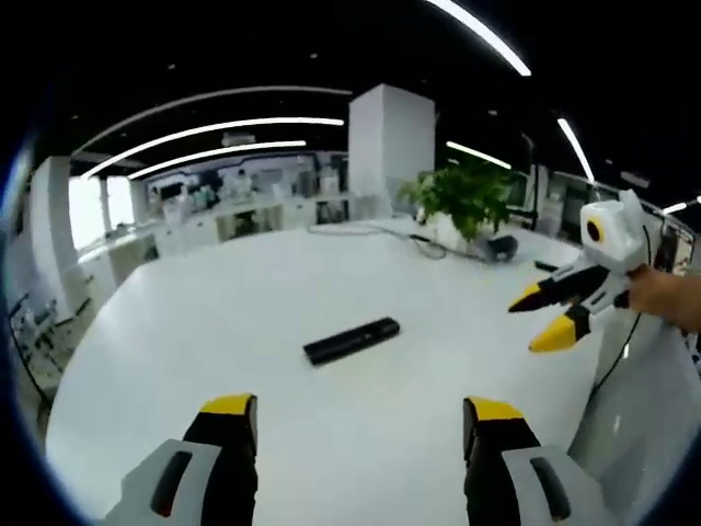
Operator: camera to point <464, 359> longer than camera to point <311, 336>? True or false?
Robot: False.
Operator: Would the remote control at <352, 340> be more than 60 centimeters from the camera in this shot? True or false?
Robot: False.
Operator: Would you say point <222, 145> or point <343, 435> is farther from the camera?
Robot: point <222, 145>
